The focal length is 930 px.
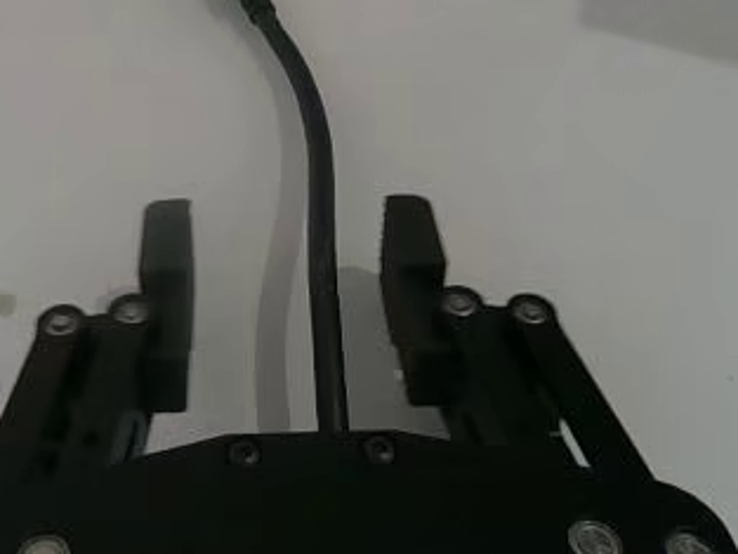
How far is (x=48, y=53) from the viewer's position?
0.677ft

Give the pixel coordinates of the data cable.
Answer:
(321, 208)

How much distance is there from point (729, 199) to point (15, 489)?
0.14 meters

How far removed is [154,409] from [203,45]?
0.10m

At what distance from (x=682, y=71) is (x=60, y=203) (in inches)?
5.16

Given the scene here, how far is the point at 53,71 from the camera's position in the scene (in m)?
0.20

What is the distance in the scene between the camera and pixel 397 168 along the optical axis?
18.6 centimetres

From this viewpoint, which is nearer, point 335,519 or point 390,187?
point 335,519

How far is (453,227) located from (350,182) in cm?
2.3

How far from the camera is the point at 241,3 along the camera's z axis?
209 millimetres

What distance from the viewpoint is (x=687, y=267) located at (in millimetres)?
172

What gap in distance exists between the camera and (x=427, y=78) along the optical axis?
199 millimetres

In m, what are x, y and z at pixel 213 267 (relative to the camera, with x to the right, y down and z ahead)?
(-0.029, -0.002, 0.173)

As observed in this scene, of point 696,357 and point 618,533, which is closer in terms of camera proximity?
point 618,533

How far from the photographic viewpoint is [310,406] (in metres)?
0.16

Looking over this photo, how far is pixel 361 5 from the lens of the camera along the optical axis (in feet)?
0.70

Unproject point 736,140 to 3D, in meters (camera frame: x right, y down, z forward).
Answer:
(0.071, -0.027, 0.187)
